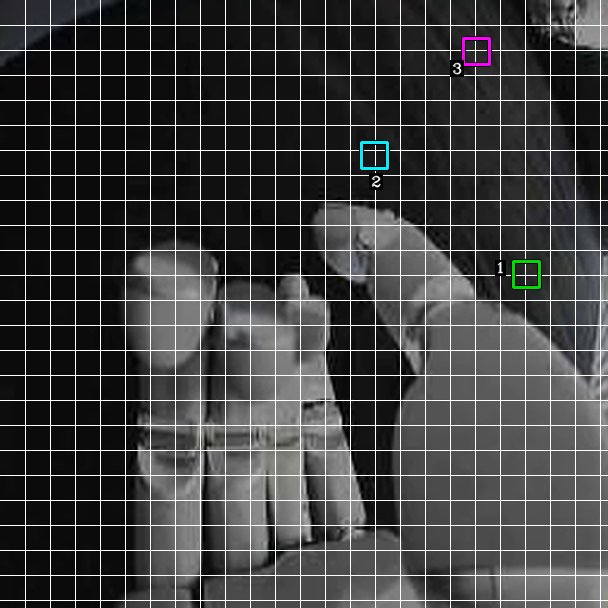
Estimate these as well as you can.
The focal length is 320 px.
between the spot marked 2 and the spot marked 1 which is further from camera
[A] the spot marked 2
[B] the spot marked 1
[B] the spot marked 1

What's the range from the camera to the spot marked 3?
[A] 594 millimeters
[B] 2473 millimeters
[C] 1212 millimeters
[C] 1212 millimeters

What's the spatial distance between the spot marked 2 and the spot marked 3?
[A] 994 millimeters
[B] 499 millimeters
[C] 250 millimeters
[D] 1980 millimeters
[A] 994 millimeters

